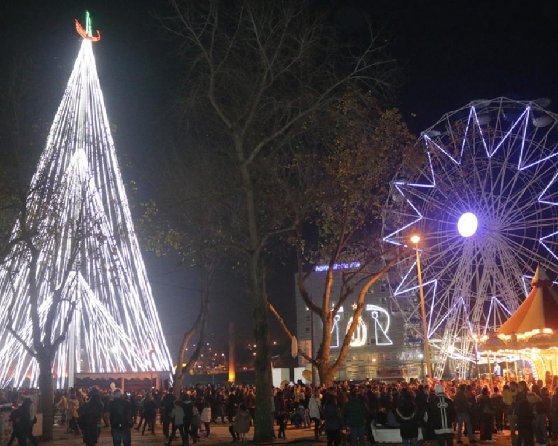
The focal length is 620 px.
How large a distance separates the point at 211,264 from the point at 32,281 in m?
12.3

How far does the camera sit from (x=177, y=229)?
2491cm

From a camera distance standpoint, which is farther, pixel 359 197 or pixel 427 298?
pixel 427 298

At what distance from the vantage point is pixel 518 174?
30625 mm

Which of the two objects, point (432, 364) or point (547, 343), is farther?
point (432, 364)

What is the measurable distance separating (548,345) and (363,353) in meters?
52.3

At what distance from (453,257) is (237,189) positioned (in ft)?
57.2

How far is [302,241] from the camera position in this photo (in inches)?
932

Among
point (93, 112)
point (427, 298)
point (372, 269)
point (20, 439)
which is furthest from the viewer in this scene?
point (427, 298)

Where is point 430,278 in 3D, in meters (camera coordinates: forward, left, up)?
(38.16, -9.33, -3.42)

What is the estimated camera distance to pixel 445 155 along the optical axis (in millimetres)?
32000

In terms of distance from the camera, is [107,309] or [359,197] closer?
[359,197]

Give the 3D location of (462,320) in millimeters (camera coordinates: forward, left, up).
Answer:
(38969, -11548, -6132)

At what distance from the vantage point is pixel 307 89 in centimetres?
1945

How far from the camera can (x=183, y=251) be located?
2400cm

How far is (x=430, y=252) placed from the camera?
1321 inches

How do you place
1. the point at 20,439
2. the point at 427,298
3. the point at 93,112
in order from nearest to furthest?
1. the point at 20,439
2. the point at 93,112
3. the point at 427,298

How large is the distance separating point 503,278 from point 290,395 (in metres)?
13.0

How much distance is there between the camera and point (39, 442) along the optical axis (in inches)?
822

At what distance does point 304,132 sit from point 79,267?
31.1 feet

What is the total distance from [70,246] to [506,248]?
68.1 feet

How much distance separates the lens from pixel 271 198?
74.2 feet

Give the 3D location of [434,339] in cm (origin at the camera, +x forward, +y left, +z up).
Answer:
(5388, -1353, -1010)
